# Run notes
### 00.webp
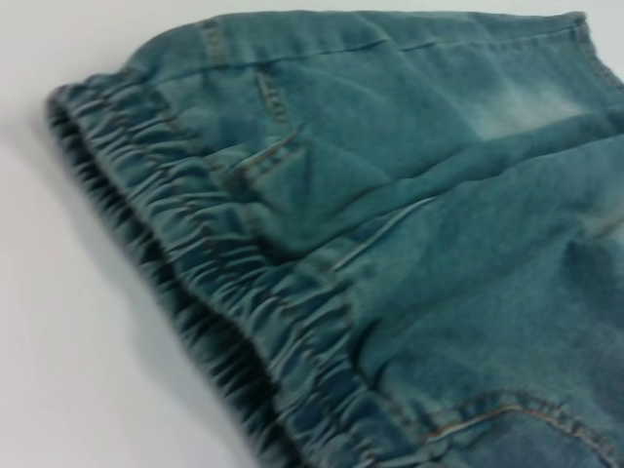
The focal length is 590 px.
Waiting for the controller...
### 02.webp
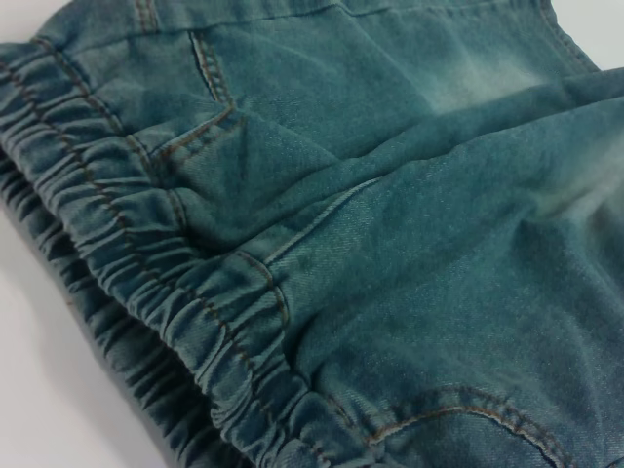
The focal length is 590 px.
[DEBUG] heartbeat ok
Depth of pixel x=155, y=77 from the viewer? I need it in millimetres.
Pixel x=155, y=77 sits about 251 mm away.

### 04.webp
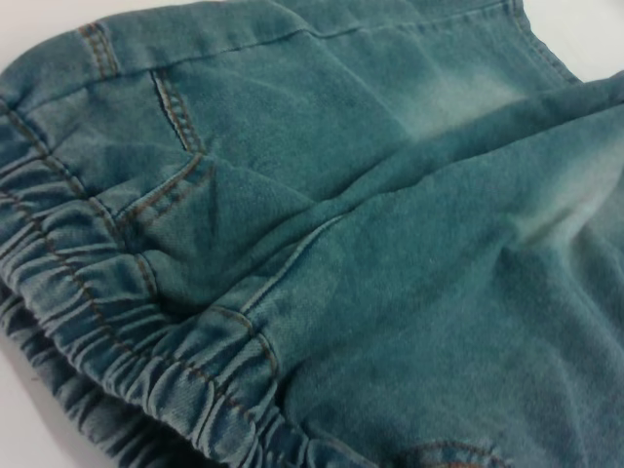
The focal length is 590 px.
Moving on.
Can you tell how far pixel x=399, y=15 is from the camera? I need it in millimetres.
It's 437 mm away.

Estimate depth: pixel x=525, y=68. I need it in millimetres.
Estimated at 486 mm.

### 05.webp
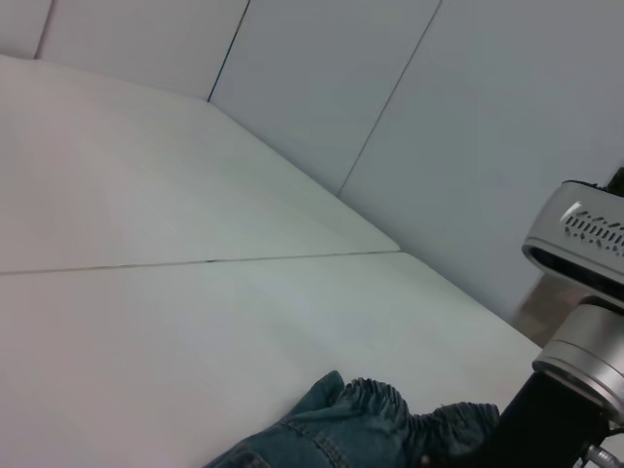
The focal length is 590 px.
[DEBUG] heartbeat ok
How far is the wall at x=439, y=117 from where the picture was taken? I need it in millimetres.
Looks like 994 mm.

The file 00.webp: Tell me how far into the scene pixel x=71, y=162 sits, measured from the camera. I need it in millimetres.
Maybe 239 mm.

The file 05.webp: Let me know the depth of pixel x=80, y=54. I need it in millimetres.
1059 mm from the camera.

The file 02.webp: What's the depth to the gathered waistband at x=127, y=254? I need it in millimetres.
Depth: 195 mm.

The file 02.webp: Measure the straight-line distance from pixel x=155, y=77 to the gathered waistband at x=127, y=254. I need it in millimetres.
They're about 91 mm apart.

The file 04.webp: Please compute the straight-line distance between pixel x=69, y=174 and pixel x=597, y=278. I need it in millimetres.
274 mm

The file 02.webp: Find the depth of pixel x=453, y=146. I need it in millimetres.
Maybe 317 mm.

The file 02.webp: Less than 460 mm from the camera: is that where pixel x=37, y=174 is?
yep

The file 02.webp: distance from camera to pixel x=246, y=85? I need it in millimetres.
The camera is 281 mm from pixel x=246, y=85.

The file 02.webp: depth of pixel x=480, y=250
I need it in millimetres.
That's 288 mm.

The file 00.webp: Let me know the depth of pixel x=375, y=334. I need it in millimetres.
I'd say 234 mm.

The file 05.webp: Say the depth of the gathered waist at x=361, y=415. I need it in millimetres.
About 459 mm from the camera.

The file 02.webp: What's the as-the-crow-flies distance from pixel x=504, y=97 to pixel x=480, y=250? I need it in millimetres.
I get 143 mm.

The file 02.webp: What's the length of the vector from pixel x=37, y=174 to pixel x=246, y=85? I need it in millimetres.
Around 116 mm.

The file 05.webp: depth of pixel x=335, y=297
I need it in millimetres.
Close to 719 mm.

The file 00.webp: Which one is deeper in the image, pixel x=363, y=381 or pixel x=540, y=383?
Pixel x=540, y=383, I'd say.

